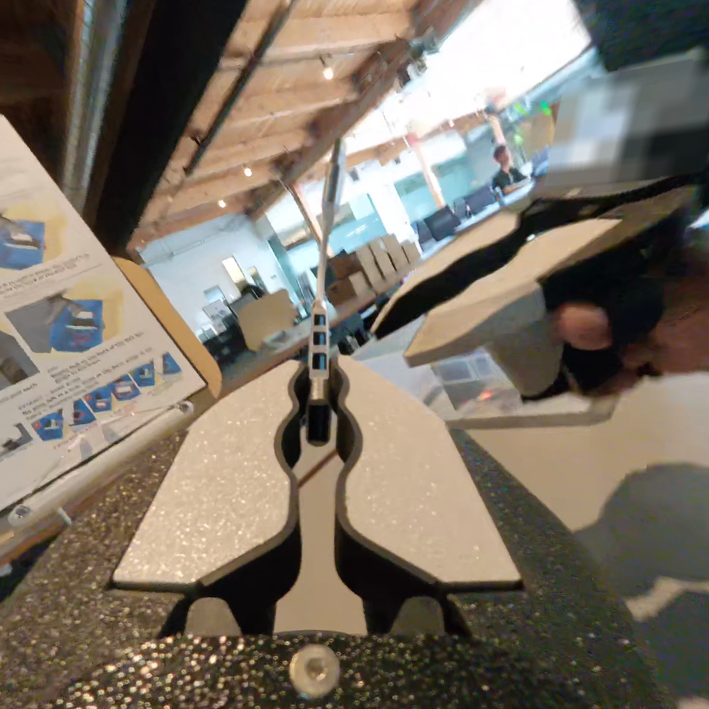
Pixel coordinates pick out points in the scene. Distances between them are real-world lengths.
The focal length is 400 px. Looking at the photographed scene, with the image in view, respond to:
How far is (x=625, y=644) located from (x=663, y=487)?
27.1 centimetres

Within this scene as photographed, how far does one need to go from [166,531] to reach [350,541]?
3.2 cm

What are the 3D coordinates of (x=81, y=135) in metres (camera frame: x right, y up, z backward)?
(-2.021, 1.567, -2.965)

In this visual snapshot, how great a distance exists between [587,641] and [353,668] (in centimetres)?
3.3

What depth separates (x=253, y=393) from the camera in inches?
4.06

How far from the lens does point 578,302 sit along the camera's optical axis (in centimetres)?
16.5

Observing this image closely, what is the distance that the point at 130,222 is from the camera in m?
4.30

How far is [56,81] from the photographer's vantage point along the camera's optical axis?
304.2 centimetres

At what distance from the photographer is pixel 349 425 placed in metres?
0.10

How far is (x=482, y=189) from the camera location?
534.8 cm

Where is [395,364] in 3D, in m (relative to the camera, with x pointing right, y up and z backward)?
(0.047, -0.018, -0.519)

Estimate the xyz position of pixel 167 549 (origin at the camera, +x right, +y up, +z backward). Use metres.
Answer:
(-0.032, -0.033, -0.061)

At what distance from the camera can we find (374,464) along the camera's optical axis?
8.3 cm

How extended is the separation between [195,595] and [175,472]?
1.08 inches

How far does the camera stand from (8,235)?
461 mm

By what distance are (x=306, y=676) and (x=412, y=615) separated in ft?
0.06

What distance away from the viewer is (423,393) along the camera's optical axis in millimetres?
487
